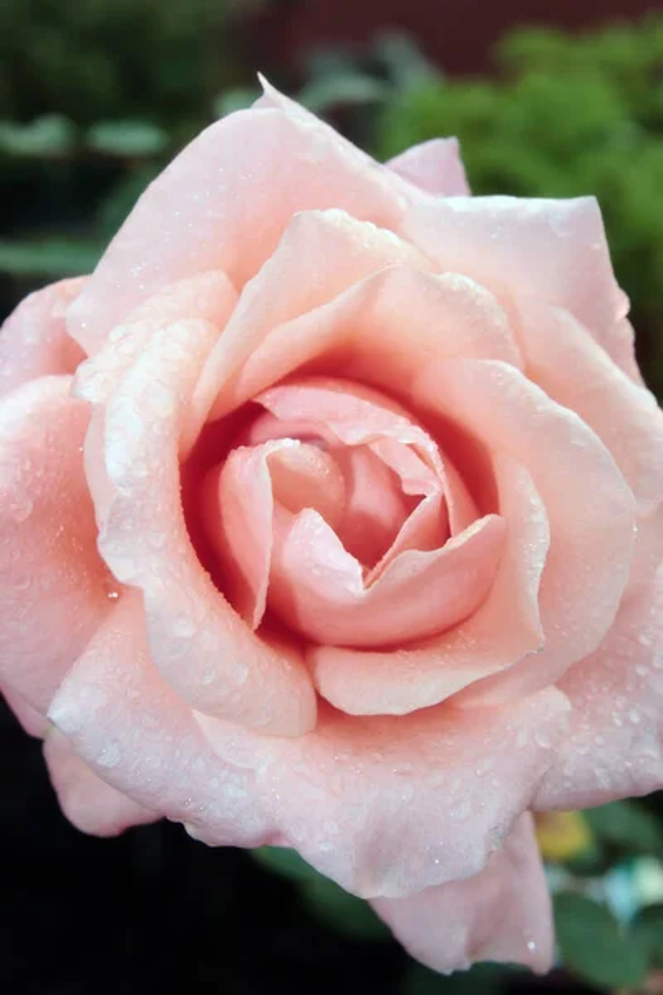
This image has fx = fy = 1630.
Quick one: depth of pixel (x=20, y=541)? In millimeters, please. Roughly is fine.
199 mm

Which has the lower depth value, the inner petal spiral at (x=345, y=519) or the green leaf at (x=597, y=944)?
The inner petal spiral

What's the range from the camera to the pale pink petal at (x=319, y=775)? In millimeters, please. Roughly is fine.
204 mm

